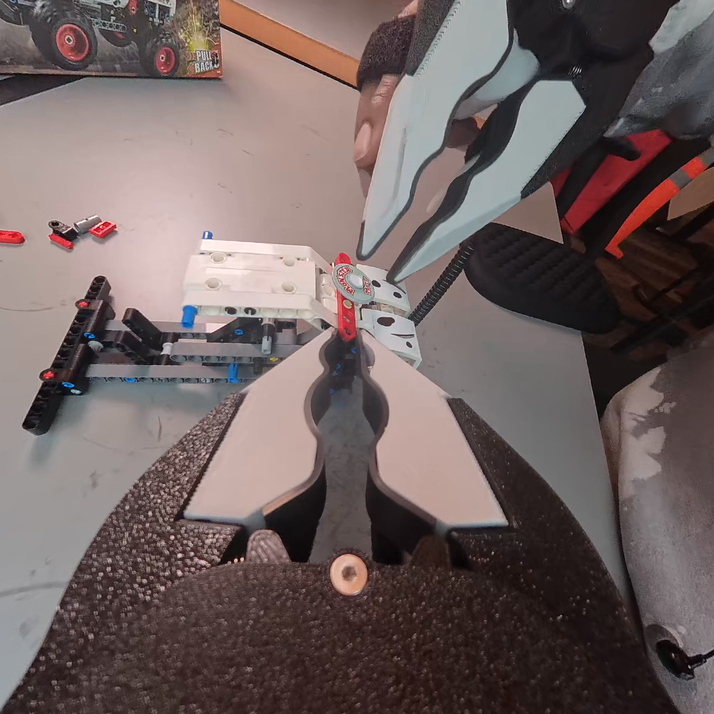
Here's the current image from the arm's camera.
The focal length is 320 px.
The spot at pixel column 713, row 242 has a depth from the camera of 257.7 cm.
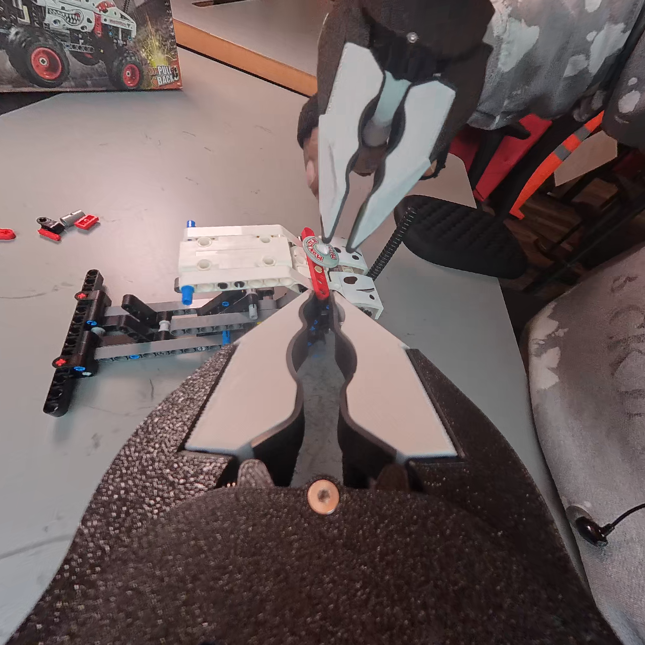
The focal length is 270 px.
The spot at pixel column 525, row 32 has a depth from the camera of 20.4 cm.
